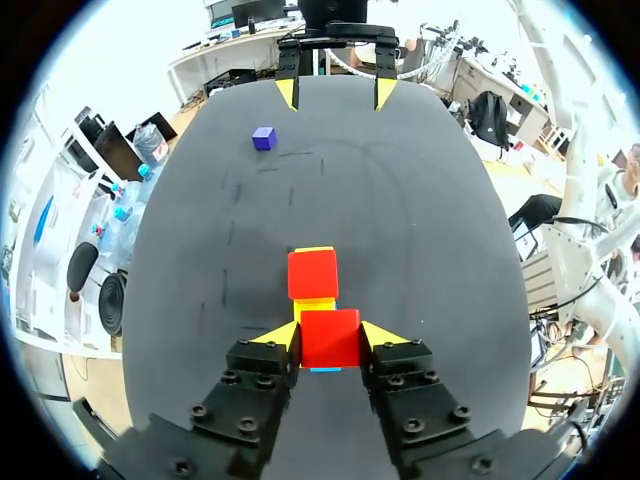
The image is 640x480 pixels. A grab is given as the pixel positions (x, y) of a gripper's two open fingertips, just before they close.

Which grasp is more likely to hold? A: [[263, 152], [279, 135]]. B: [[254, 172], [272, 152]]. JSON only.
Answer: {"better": "A", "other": "misses"}

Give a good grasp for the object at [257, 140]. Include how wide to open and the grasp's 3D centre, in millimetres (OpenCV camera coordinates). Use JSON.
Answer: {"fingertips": [[260, 153], [279, 133]], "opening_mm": 60, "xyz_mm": [-104, -178, 329]}

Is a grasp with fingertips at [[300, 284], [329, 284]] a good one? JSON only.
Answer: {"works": false, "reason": "too_narrow"}

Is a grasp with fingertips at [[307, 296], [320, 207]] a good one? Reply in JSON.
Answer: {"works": false, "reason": "finger_hits_object"}

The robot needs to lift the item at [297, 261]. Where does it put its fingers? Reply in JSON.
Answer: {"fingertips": [[281, 284], [349, 282]]}

